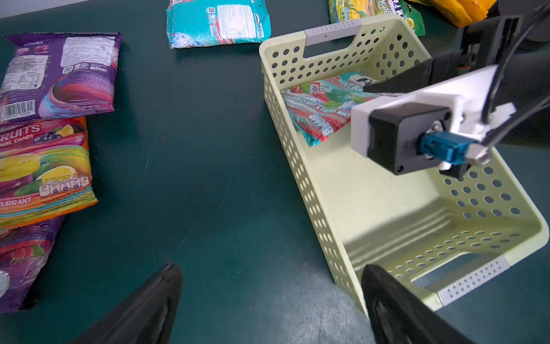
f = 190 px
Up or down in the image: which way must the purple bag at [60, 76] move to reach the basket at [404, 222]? Down
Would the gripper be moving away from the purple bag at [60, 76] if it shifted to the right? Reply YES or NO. YES
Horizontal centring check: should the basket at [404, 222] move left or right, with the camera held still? Left
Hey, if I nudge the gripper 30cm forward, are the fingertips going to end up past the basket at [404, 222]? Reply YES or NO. YES
